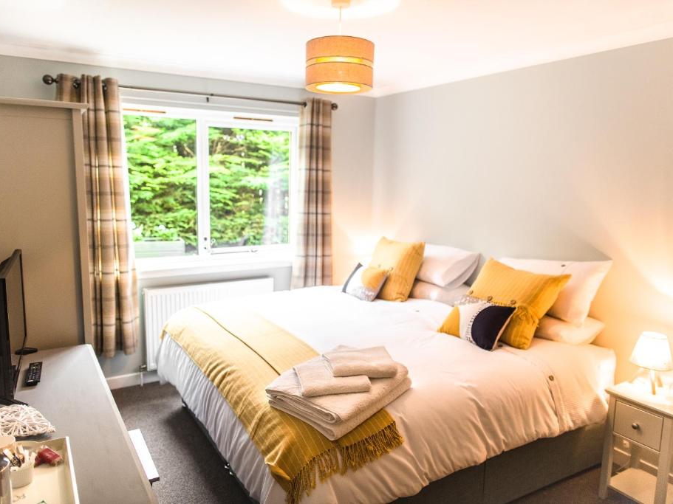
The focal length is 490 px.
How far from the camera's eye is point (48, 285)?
92.6 inches

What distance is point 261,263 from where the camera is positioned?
4.25 meters

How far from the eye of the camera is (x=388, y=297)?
11.8 ft

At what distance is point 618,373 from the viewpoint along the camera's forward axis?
2.90 metres

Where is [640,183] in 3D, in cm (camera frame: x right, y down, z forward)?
(167, -38, 276)

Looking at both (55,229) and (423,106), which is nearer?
(55,229)

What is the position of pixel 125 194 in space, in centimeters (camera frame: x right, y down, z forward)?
(-150, -41, 348)

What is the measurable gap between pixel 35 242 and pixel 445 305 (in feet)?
8.25

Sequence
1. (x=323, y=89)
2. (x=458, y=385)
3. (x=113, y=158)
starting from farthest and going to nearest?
(x=113, y=158) → (x=323, y=89) → (x=458, y=385)

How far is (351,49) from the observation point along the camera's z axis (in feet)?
7.39

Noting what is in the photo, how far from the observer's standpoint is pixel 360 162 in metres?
4.66

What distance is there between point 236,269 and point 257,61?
65.5 inches

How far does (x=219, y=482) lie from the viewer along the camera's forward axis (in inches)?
101

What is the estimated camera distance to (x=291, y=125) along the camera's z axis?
439cm

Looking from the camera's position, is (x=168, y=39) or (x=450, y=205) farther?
(x=450, y=205)

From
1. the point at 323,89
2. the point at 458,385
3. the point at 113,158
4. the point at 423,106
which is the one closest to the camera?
the point at 458,385

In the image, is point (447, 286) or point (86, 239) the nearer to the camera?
point (86, 239)

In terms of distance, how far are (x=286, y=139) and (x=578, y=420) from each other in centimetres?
317

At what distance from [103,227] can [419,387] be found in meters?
2.44

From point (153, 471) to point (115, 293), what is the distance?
5.64 feet

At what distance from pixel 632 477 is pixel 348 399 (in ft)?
5.97

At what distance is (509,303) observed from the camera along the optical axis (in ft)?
9.30

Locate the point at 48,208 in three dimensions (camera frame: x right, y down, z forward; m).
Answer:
(-1.36, -0.21, 2.30)
